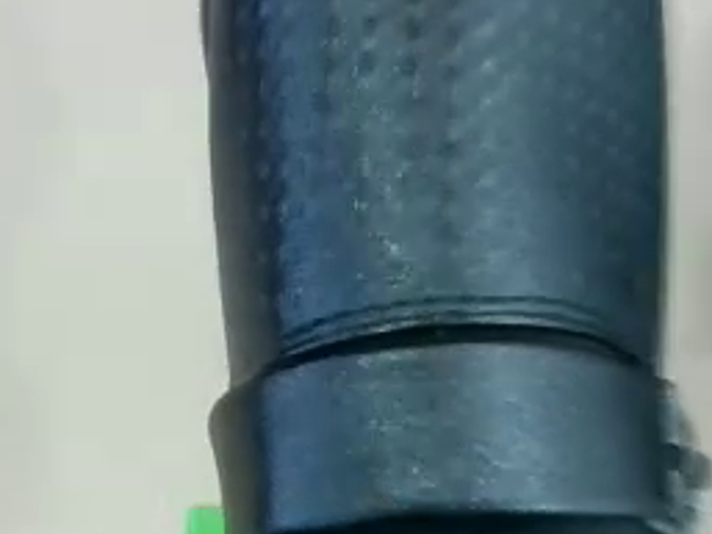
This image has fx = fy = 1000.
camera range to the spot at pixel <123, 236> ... 13.4 inches
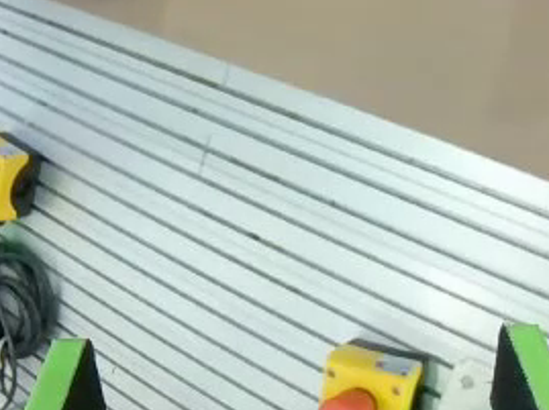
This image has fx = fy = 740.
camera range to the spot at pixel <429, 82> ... 17.5 inches
